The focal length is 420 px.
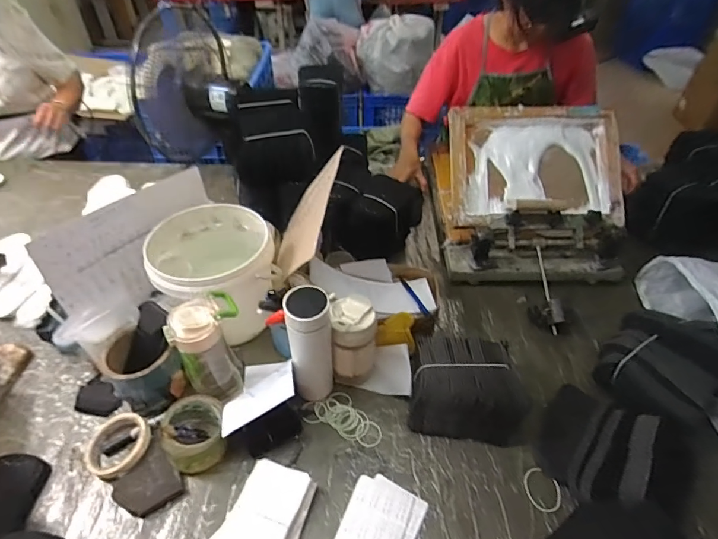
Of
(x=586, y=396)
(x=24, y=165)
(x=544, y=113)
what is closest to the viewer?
(x=586, y=396)

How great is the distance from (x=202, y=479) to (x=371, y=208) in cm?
56.5

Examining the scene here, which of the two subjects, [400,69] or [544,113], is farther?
[400,69]

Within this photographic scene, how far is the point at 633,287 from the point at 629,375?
277 mm

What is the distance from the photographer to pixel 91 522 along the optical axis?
0.576 meters

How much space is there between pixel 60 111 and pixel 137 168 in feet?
1.074

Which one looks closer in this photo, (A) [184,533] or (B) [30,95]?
(A) [184,533]

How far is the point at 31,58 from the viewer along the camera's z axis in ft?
4.201

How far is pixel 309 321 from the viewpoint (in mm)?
580

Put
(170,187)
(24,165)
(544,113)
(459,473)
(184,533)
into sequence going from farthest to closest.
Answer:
(24,165) → (544,113) → (170,187) → (459,473) → (184,533)

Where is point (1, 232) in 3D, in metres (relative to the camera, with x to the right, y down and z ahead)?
(-0.901, -0.093, 1.055)

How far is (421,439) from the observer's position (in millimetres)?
668

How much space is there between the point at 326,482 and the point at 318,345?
0.657 feet

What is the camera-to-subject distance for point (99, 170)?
120.9cm

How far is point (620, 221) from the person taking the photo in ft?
2.824

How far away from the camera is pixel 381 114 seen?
7.569ft

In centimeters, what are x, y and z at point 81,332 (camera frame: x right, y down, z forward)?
(-44.1, 10.0, 66.5)

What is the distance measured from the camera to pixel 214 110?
44.33 inches

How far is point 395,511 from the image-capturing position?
58.6 cm

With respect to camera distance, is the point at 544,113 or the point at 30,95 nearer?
the point at 544,113

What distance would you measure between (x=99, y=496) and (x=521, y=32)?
1.240 m

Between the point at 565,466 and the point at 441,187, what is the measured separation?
0.702 m

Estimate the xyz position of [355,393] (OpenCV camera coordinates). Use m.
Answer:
(-0.007, 0.217, 0.732)
